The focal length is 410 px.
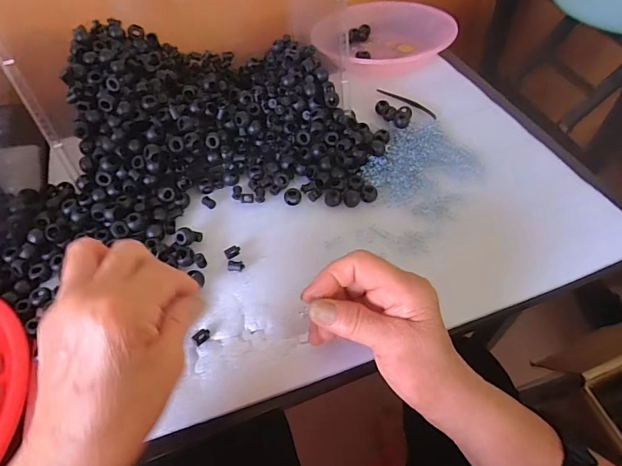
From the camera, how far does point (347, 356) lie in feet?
1.048

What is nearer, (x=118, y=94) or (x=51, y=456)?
(x=51, y=456)

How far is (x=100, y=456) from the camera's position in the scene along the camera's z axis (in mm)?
193

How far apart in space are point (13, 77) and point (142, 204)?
14.3 centimetres

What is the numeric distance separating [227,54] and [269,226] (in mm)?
244

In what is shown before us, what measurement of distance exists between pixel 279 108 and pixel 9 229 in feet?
0.931

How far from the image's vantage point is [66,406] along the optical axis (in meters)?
0.195

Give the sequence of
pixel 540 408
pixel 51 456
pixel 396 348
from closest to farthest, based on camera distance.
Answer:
pixel 51 456, pixel 396 348, pixel 540 408

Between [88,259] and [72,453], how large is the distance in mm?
103

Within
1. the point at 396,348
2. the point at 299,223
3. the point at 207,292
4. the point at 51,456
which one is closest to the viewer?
the point at 51,456

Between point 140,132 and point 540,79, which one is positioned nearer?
point 140,132

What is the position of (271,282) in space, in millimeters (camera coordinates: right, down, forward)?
(-35, 44, 363)

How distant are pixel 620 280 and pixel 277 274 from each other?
3.894 ft

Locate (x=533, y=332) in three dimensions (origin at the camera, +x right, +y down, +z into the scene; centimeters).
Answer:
(61.0, 27.3, 111.7)

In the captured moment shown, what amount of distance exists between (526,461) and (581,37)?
77.0cm

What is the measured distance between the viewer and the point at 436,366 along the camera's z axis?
0.844 feet

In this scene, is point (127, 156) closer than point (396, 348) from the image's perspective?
No

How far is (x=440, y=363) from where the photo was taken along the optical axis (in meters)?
0.258

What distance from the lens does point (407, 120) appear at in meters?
0.459

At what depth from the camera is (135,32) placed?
1.497ft

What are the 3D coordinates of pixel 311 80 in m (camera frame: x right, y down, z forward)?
(0.000, -0.167, 0.443)

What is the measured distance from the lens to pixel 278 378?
0.318 metres

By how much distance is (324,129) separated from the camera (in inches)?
17.06
